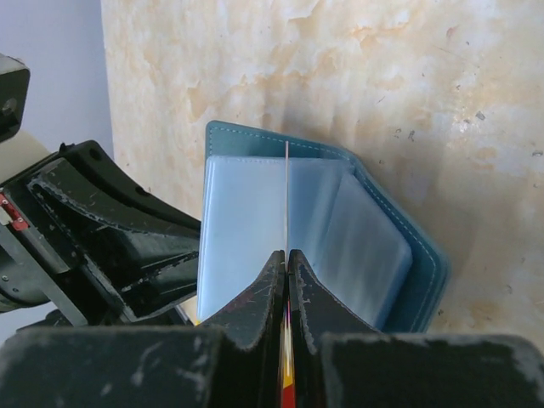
Question: Let me know how far beyond the point at <509, 57> the point at <212, 63> sits along the viewing direction. Use metres.
Answer: around 0.168 m

Question: Is the point at <274, 274> further away from the camera than the point at <56, 113>? Answer yes or no.
Answer: no

Question: Is the point at <299, 117> nearer to the point the photo was taken from than the point at <70, 63>? Answer yes or no.
Answer: yes

Question: Depth reading at the point at <395, 172> in metres?
Answer: around 0.154 m

Question: How distant is the point at <274, 274> from the point at <509, 57> in metres?
Answer: around 0.101 m

